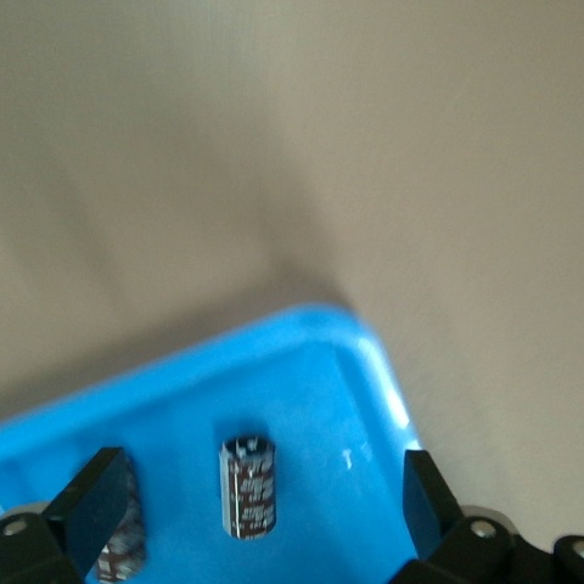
Operator: Relative to the hand, does the capacitor fall on the left or right?
Robot: Left.
Operator: For the tool to point directly at the tray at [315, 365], does it move up or down in the camera picture?
Robot: Up.
Operator: Would the gripper still be short of the tray after advancing 14 cm in the direction it points? Return a boolean.
Robot: False
Operator: Could you work out how far sideways the hand has to go to line up with the tray (cm)? A rough figure will do.
Robot: Right: 2 cm.
Operator: camera view, up or down, to get the fingers pointed at the capacitor
Robot: Down.
Operator: how far ahead of the gripper tips is the capacitor along its axis
Use cm. A rough figure will do.
Robot: 8 cm.
